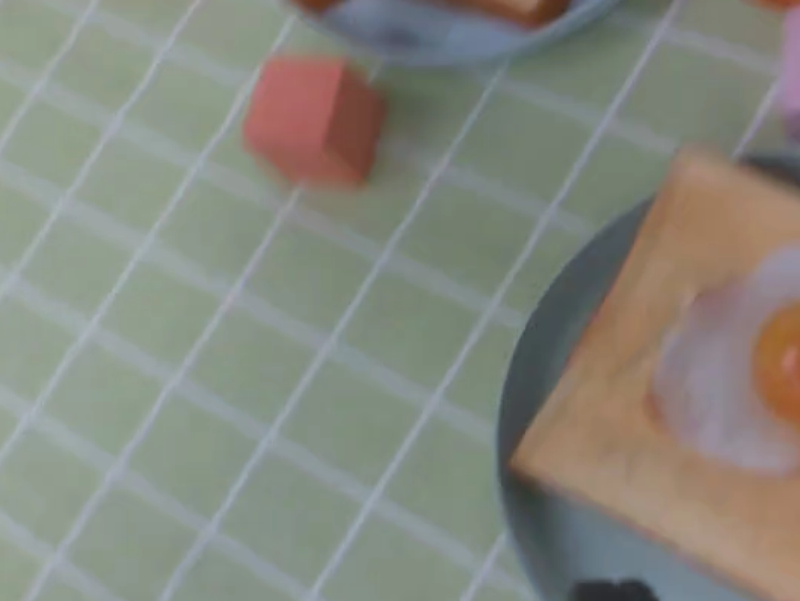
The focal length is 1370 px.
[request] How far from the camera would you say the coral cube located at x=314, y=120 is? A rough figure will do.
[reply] approx. 0.48 m
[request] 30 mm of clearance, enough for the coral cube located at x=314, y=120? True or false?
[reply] false
